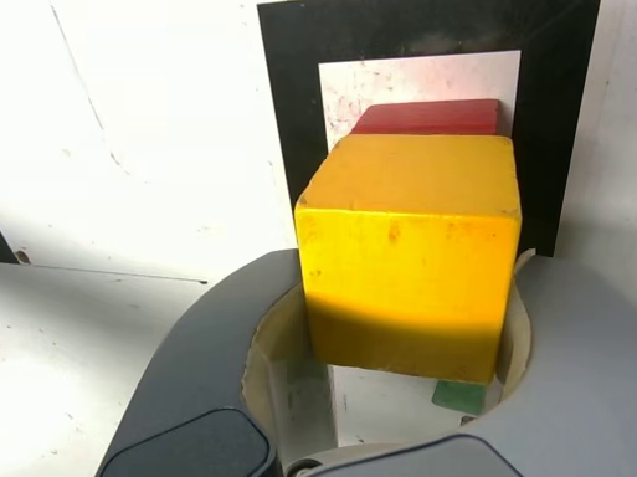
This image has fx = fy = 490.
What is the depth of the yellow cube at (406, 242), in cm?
9.1
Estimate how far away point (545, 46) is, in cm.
13.5
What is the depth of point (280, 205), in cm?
19.4
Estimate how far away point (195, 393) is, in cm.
8.0
